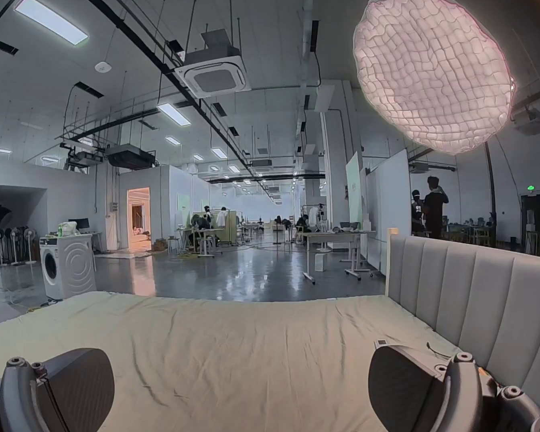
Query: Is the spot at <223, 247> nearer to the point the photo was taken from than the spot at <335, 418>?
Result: No.
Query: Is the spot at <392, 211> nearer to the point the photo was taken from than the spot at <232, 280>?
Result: Yes.
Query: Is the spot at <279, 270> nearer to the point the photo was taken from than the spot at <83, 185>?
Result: Yes.
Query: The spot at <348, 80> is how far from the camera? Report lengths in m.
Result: 6.12
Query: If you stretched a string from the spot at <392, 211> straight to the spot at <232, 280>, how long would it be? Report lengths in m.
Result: 2.71
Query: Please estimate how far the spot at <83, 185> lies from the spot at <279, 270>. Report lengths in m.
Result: 7.46
